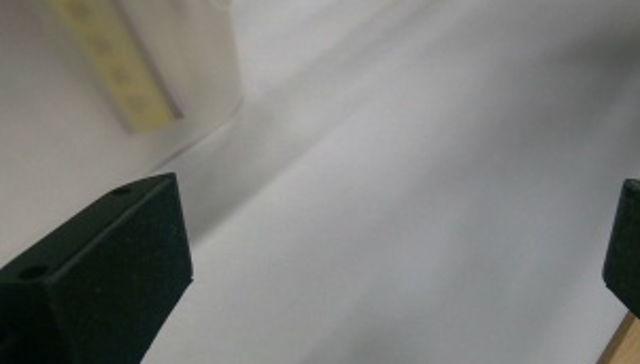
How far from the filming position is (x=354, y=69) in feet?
0.73

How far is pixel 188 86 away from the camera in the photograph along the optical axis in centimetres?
17.8

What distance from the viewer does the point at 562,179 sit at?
0.17 meters

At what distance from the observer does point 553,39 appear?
0.22 meters

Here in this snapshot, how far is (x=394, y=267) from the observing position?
158 millimetres

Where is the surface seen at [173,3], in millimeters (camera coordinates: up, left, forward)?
(56, 45, 152)

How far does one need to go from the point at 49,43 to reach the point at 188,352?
97mm

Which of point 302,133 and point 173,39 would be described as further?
point 302,133

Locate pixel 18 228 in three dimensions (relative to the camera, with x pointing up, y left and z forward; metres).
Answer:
(-0.016, 0.101, 0.165)

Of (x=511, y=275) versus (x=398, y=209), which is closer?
(x=511, y=275)

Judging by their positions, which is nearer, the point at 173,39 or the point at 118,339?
the point at 118,339

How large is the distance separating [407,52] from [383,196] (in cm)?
8.8

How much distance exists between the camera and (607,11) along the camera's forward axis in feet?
0.76

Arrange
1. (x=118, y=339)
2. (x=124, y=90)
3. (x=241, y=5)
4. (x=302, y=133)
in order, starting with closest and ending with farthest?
(x=118, y=339)
(x=124, y=90)
(x=302, y=133)
(x=241, y=5)

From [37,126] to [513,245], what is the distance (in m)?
0.16

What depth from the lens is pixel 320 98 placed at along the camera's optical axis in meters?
0.21

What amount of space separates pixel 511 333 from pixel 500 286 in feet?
0.05

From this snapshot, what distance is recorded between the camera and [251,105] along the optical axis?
0.704ft

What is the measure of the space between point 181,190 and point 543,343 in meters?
0.14

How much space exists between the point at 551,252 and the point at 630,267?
0.07 metres

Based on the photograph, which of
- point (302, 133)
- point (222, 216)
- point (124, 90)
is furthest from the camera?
point (302, 133)

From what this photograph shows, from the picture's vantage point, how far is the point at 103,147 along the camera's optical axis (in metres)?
0.17

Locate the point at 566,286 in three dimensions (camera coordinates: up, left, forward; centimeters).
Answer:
(-3.5, -8.3, 14.6)
